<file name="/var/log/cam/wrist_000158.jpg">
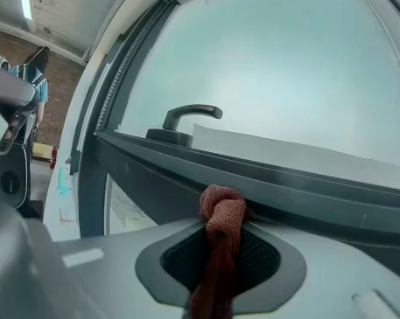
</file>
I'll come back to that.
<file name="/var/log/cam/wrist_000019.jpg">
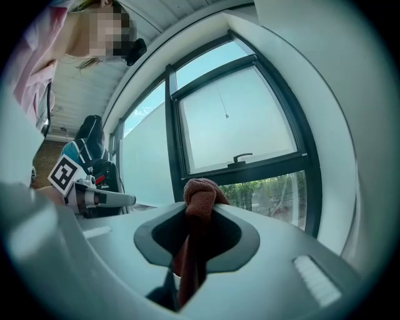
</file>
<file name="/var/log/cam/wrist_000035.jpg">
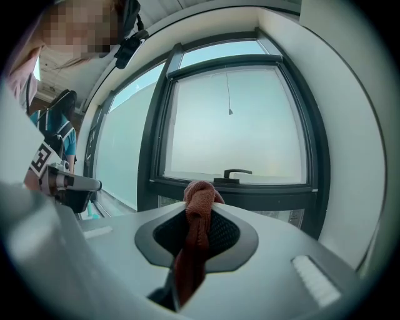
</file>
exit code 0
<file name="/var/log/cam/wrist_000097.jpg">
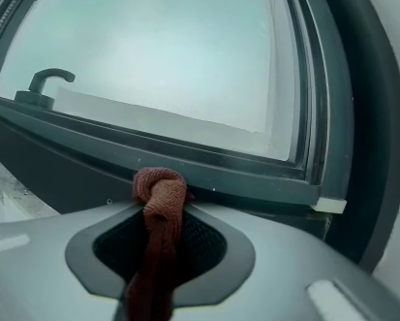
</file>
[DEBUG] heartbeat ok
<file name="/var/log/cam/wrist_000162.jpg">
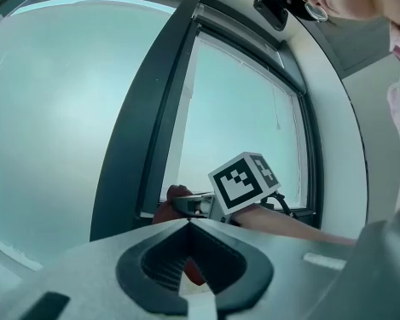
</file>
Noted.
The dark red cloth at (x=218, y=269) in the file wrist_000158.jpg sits 0.086 metres from the camera.
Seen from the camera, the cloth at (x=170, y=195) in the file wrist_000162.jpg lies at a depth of 0.267 metres.
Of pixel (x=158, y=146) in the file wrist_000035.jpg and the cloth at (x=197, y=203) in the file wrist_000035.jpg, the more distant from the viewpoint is pixel (x=158, y=146) in the file wrist_000035.jpg.
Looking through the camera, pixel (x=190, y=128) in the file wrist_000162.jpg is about 0.404 metres away.
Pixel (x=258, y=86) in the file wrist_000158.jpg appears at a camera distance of 0.172 metres.
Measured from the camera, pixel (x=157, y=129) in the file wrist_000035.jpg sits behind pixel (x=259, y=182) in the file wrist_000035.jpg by 0.163 metres.
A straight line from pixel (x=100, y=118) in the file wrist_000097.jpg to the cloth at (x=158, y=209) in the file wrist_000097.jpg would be 0.167 metres long.
